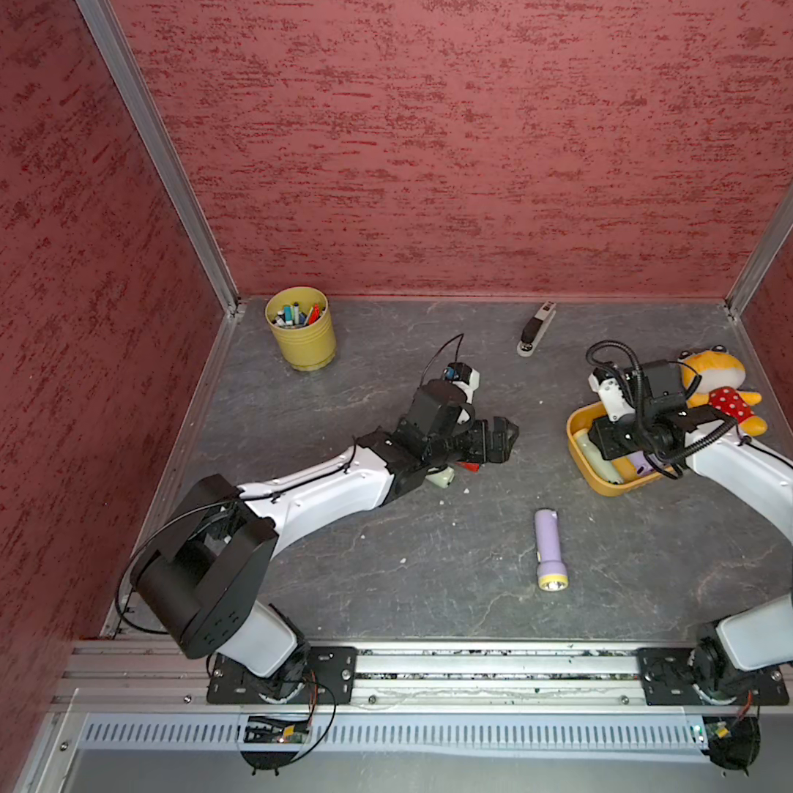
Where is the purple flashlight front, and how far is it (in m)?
(552, 573), 0.817 m
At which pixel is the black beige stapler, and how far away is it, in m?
(534, 329), 1.121 m
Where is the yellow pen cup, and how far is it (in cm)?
(301, 318), 106.5 cm
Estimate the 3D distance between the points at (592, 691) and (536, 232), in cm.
81.8
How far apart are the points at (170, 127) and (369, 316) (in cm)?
51.6
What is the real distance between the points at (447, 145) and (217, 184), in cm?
46.2
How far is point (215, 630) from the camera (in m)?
0.446
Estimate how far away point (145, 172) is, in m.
0.943
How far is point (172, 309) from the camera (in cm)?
103.0
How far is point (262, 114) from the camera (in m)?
0.921
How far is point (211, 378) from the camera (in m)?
1.138
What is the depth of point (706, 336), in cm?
118.2
